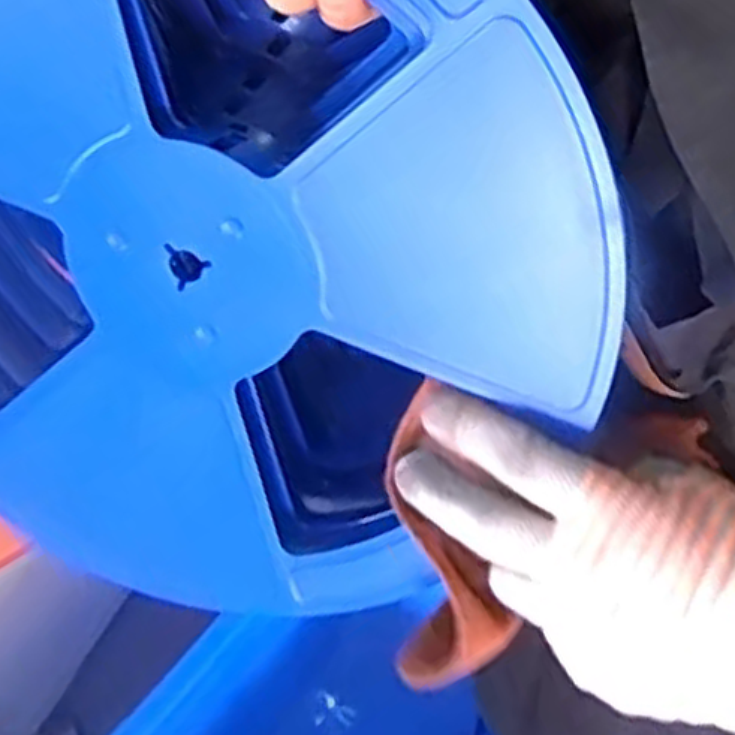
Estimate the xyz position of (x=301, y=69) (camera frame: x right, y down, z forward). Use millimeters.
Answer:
(-28, -128, 408)

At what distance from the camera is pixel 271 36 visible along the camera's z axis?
410 mm

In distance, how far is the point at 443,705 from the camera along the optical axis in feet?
3.690

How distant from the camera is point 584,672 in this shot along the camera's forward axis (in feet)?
1.199

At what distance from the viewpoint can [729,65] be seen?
225 mm

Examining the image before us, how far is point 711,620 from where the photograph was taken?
1.066 ft

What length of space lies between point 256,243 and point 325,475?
15.7 cm

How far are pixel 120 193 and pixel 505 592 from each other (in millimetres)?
207

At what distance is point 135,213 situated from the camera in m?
0.373

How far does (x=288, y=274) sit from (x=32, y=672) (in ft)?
2.491

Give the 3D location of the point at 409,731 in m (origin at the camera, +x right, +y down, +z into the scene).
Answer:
(0.053, 0.383, 1.116)

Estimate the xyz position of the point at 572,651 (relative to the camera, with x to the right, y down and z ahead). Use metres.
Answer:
(0.076, 0.101, 0.362)

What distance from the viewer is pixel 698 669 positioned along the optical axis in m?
0.337

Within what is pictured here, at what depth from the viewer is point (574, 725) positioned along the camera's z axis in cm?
64.7

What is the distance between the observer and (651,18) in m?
0.244
